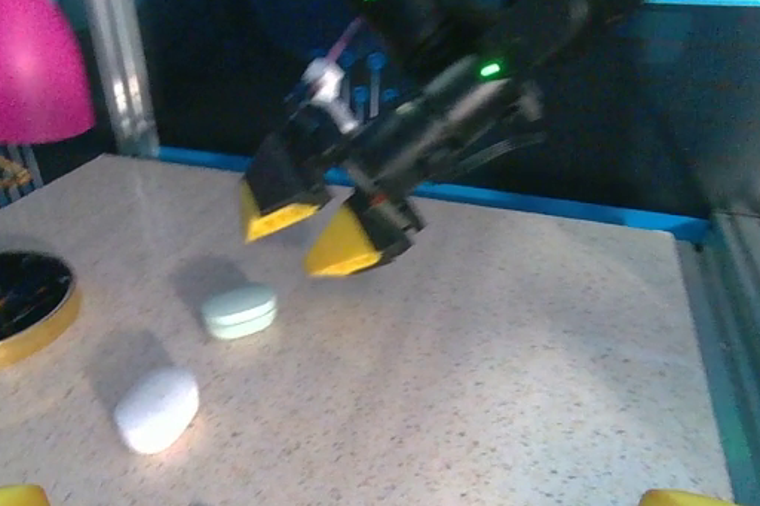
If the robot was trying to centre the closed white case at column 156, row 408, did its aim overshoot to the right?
Yes
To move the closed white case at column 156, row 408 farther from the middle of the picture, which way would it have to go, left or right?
Left
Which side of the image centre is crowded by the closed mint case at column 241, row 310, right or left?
Left
